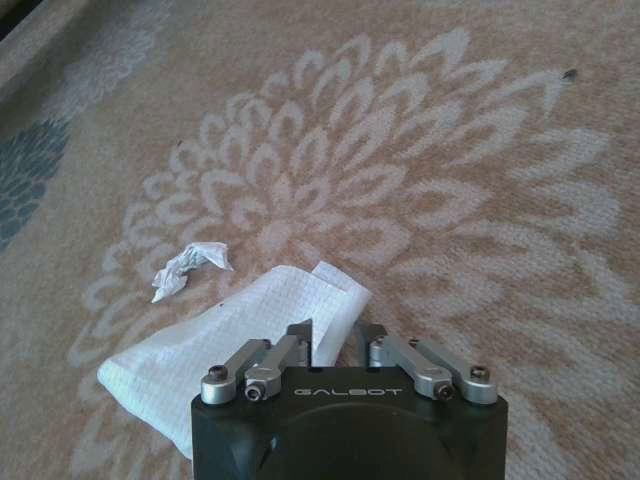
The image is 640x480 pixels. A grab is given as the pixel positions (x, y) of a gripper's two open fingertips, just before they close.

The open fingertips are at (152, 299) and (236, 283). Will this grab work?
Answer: No

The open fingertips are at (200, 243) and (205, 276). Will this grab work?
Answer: Yes

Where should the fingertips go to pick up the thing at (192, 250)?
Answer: [[201, 230], [204, 290]]

